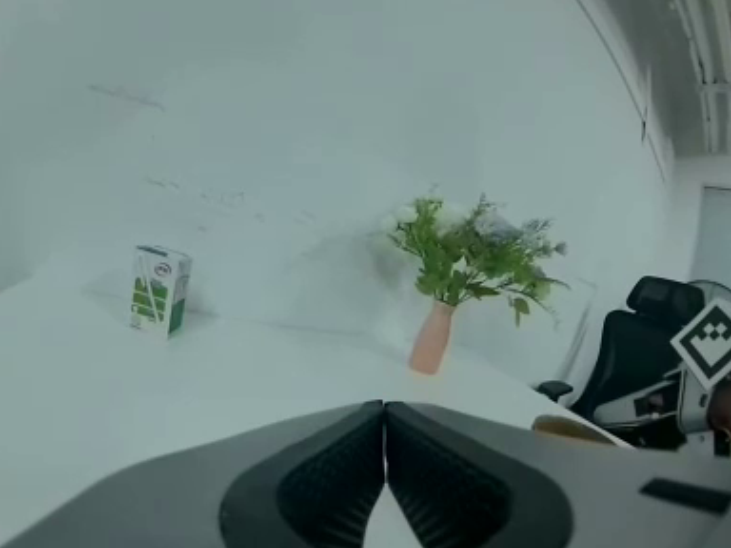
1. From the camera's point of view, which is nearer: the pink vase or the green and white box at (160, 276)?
The green and white box.
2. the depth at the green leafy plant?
About 459 millimeters.
